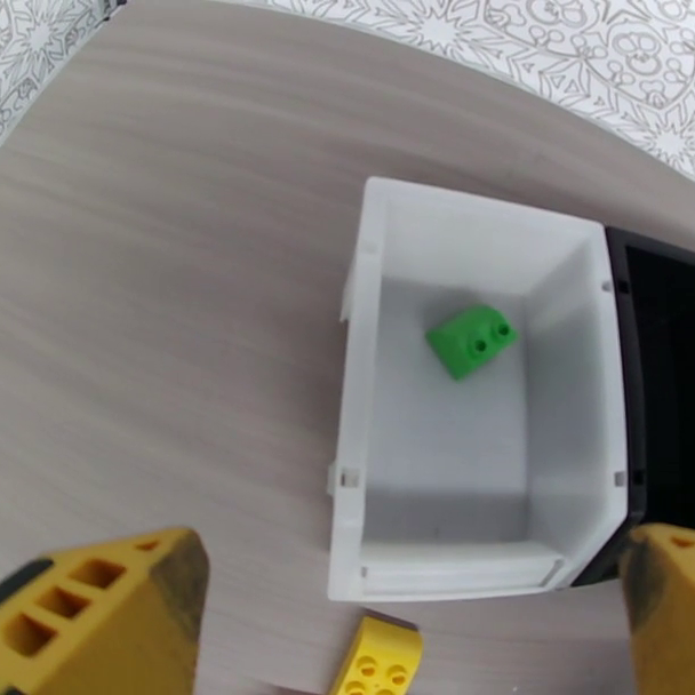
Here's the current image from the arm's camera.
Is it a move to the right to line the TCP up with the black bin at (630, 376)?
Yes.
Does the green brick at (473, 340) appear on the left or right relative to the tool tip? Tell me briefly.
Right, judging by the image.
find the forward offset of the green brick at (473, 340) from the fingertips along the gripper's pointing direction
Tell me briefly.
Something like 15.3 centimetres.
